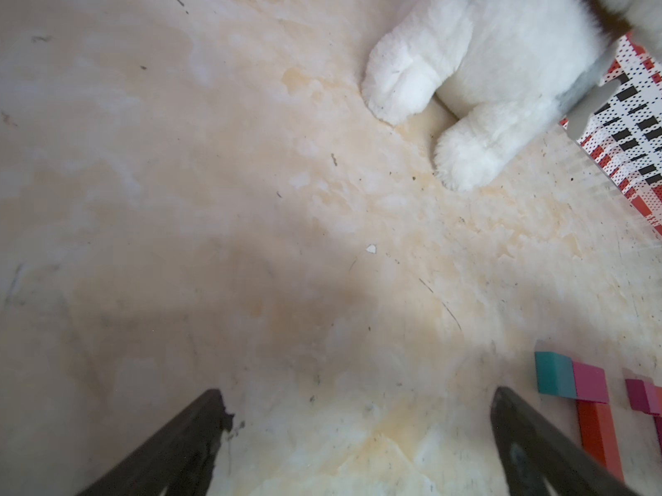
Q1. How far away from the viewer does point (x=584, y=208) sit? Tell me briefly.
A1. About 14.0 inches from the camera.

Q2. 17 inches: is the red-orange block at (x=599, y=433) farther than that from the camera? (yes/no)
A2. No

Q3. What distance is point (x=534, y=412) from the camera at? Answer in a sentence.
A3. That's 3.0 inches.

Q4. Calculate the distance from the red-orange block at (x=599, y=433) to point (x=259, y=466). Tell me briefly.
A4. Estimated: 10.9 inches.

Q5. distance camera point (x=247, y=146)
Tell me briefly.
A5. Roughly 6.0 inches.

